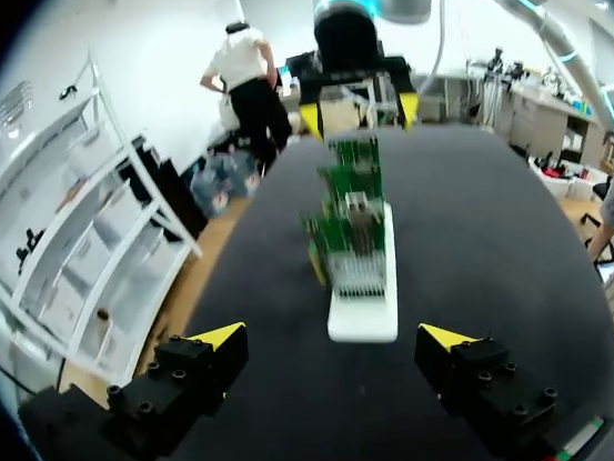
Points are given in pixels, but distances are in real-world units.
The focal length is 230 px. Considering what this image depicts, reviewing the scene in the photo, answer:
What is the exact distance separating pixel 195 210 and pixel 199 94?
1436 millimetres

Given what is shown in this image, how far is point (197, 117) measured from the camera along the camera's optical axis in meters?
2.172

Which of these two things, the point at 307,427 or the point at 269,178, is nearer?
the point at 307,427

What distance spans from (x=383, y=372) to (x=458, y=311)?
0.376 feet

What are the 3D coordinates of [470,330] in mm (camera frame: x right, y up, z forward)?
(183, -113, 199)

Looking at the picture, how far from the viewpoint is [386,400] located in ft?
0.589

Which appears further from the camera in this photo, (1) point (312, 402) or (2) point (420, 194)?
(2) point (420, 194)

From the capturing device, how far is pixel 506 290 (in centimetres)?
21.1

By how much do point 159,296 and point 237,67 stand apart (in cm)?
164.6

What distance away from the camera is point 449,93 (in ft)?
6.579

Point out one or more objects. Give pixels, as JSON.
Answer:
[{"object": "stand", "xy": [363, 302]}]

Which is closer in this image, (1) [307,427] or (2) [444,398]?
(2) [444,398]

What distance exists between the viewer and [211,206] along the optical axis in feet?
6.427

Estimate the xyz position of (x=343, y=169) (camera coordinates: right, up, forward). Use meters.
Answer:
(0.036, 0.061, 0.227)

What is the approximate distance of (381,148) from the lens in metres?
0.571

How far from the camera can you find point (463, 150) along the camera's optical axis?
471mm

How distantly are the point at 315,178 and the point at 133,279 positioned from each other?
167.7cm

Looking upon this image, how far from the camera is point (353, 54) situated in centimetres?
21.3
